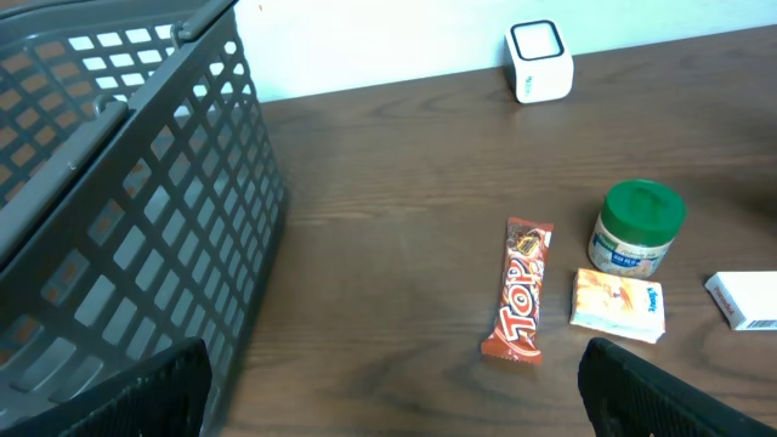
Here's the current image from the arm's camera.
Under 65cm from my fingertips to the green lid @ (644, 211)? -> Yes
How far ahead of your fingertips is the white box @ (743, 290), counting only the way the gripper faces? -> 22.9cm
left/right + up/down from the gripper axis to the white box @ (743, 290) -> 33.0cm right; 14.9cm down
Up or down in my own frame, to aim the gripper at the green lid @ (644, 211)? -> Down
